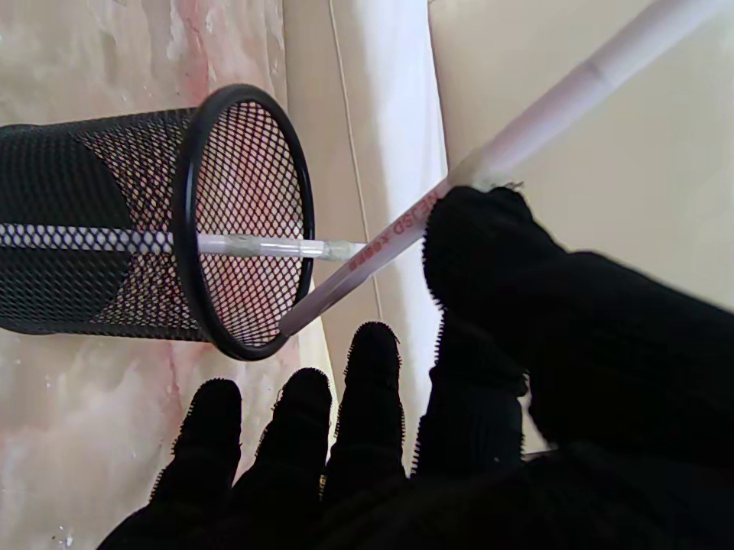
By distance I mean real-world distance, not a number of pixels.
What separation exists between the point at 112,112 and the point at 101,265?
0.398 ft

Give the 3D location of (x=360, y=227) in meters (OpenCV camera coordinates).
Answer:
(-0.006, -0.039, 0.337)

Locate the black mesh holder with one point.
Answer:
(115, 230)

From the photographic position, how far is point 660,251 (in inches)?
12.12

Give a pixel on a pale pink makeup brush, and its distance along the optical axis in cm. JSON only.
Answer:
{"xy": [496, 157], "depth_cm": 9.7}

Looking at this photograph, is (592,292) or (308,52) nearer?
(592,292)

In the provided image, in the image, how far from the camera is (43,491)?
167mm

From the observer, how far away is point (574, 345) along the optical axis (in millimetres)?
62

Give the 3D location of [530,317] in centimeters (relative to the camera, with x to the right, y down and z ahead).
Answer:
(2.6, 0.7, 6.8)

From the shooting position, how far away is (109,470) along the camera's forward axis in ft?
0.66

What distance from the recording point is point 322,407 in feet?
0.44

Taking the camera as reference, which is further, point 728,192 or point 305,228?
point 728,192

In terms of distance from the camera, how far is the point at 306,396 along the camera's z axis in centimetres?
13.3

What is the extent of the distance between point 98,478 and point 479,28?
399 millimetres

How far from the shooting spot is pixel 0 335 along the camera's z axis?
0.15 metres

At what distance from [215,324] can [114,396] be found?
0.12 meters

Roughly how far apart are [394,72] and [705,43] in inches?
8.63

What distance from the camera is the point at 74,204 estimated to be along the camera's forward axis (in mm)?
127

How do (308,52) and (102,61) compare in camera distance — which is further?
(308,52)
